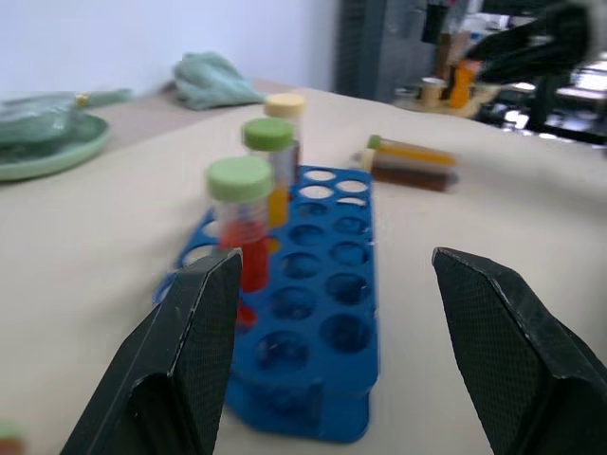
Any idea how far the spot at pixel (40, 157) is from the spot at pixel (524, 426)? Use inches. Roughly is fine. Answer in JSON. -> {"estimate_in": 21}
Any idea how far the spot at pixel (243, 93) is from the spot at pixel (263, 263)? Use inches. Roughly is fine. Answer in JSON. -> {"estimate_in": 21}
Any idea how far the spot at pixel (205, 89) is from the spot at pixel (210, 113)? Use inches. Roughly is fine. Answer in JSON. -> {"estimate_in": 2}
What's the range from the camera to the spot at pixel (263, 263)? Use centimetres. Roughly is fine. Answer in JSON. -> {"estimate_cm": 22}
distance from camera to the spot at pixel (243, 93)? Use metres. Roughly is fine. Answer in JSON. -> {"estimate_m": 0.68}
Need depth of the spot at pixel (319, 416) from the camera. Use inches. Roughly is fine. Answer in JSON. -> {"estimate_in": 8}
